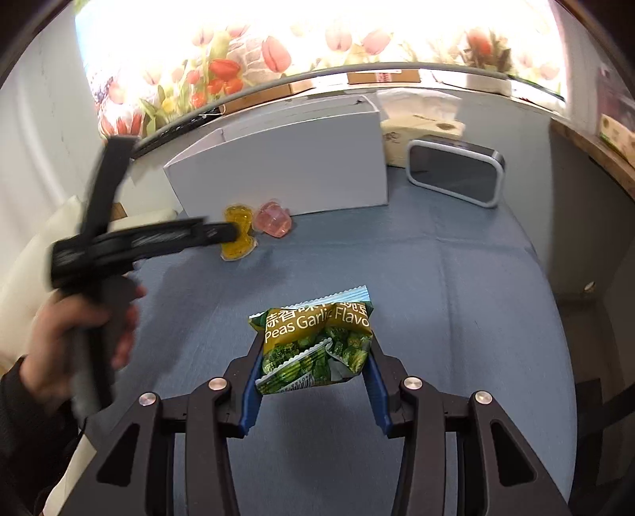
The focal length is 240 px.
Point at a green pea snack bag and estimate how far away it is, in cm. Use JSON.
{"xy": [318, 343], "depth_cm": 10.1}
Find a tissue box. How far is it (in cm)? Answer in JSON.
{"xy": [397, 131], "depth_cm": 31.0}
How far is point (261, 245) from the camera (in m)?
0.284
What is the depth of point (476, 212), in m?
0.244
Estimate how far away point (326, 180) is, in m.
0.273
